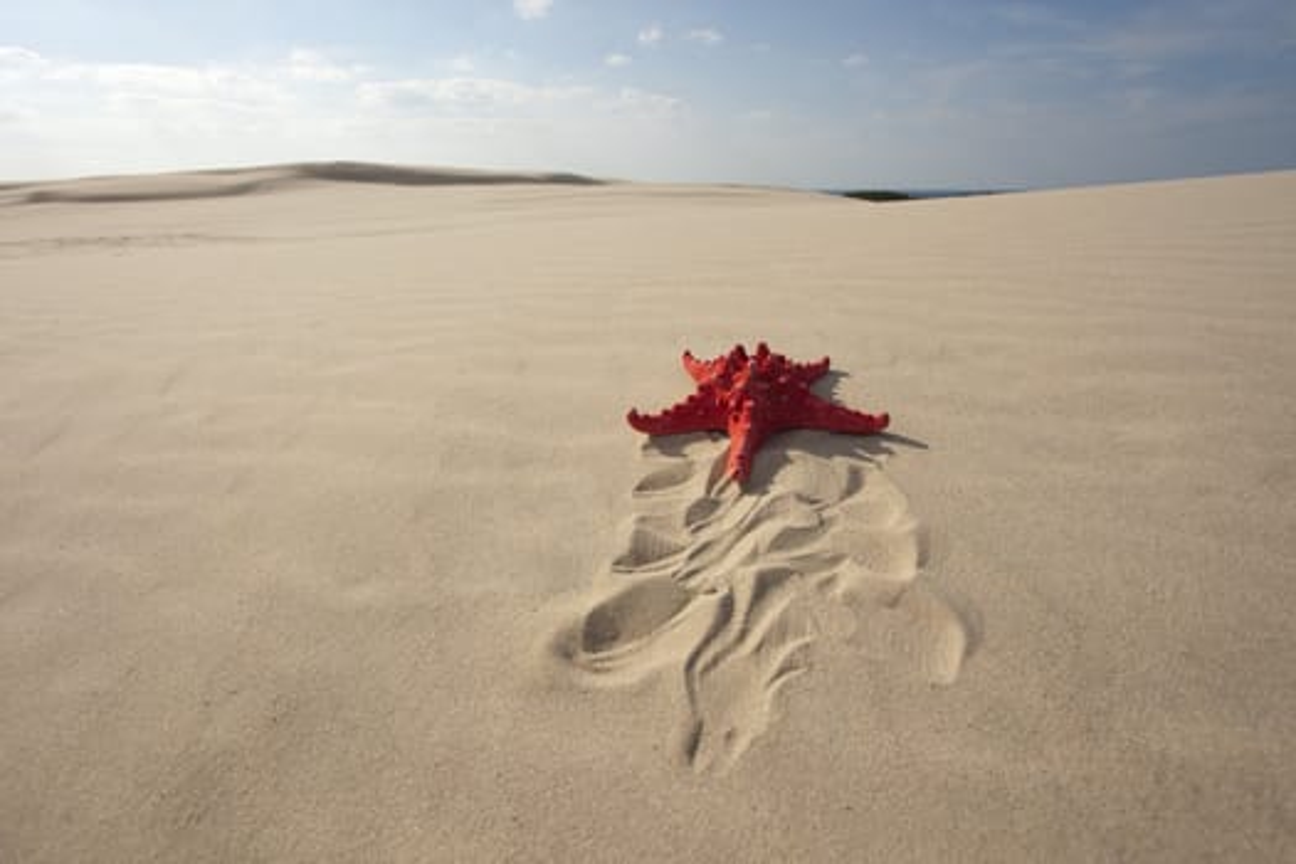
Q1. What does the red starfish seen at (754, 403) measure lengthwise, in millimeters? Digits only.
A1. 190

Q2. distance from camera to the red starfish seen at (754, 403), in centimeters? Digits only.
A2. 58.2

